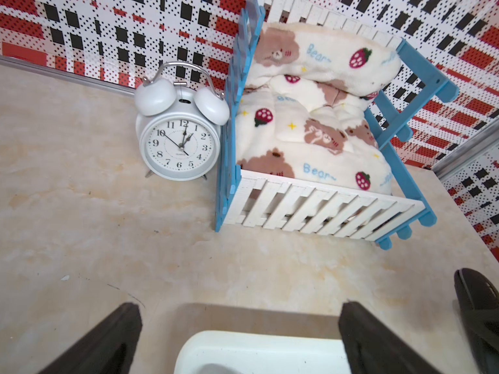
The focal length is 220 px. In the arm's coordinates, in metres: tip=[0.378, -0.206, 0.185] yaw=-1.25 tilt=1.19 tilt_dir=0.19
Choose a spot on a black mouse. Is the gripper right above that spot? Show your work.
Black mouse: pixel (477, 293)
Going straight down, the gripper lands at: (186, 354)
Gap right in the picture ≈ 0.309 m
Gap up in the picture ≈ 0.055 m
Picture right, in the arm's axes = (cos(yaw), sin(yaw)) = (cos(-1.25), sin(-1.25)) = (0.315, -0.949)
Picture up, in the arm's axes = (-sin(yaw), cos(yaw)) = (0.949, 0.315)
Move = gap right × picture right + gap up × picture up = 0.309 × (0.315, -0.949) + 0.055 × (0.949, 0.315) = (0.150, -0.276) m
Goal = tip + move = (0.378, -0.206) + (0.150, -0.276) = (0.528, -0.482) m
Length of the move = √(0.150² + (-0.276)²) = 0.314 m
Lined up (within 0.02 m)? 0.314 ≥ 0.02, so no
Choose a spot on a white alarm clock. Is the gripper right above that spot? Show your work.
White alarm clock: pixel (181, 115)
Going straight down, the gripper lands at: (186, 354)
Gap right in the picture ≈ -0.051 m
Gap up in the picture ≈ 0.204 m
Picture right, in the arm's axes = (cos(yaw), sin(yaw)) = (cos(-1.25), sin(-1.25)) = (0.315, -0.949)
Picture up, in the arm's axes = (-sin(yaw), cos(yaw)) = (0.949, 0.315)
Move = gap right × picture right + gap up × picture up = -0.051 × (0.315, -0.949) + 0.204 × (0.949, 0.315) = (0.178, 0.113) m
Goal = tip + move = (0.378, -0.206) + (0.178, 0.113) = (0.556, -0.093) m
Length of the move = √(0.178² + 0.113²) = 0.211 m
Lined up (within 0.02 m)? 0.211 ≥ 0.02, so no
